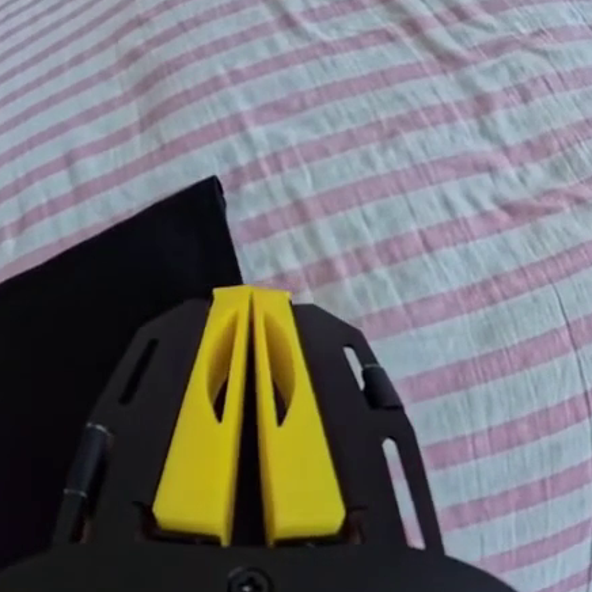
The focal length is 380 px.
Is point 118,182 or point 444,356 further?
point 118,182

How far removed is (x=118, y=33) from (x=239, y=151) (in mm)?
264

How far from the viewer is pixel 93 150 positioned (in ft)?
1.17

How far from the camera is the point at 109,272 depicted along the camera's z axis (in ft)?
1.00

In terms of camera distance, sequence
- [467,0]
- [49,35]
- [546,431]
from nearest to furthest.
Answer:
[546,431] < [467,0] < [49,35]

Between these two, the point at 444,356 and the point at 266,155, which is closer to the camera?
the point at 444,356

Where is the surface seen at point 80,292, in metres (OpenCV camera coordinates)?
(-0.192, -0.003, 0.306)

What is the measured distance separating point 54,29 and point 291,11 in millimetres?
362

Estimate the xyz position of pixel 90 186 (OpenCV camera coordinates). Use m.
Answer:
(-0.212, -0.115, 0.349)

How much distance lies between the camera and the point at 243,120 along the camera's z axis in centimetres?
32.6

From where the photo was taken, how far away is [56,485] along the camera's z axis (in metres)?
0.29

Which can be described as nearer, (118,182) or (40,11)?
(118,182)

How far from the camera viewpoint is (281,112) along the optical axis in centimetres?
32.0

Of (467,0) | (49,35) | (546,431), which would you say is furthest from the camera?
(49,35)

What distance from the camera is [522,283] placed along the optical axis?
0.845 ft

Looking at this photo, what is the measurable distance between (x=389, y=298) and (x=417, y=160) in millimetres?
116

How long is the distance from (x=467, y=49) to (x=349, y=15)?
0.12 metres

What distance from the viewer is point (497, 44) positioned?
293mm

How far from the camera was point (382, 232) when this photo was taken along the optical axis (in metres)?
0.29

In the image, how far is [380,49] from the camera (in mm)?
313

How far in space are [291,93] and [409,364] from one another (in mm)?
253

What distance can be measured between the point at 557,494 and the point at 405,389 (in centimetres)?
14.8

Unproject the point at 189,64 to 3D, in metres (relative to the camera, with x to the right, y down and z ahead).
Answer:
(-0.106, -0.242, 0.345)
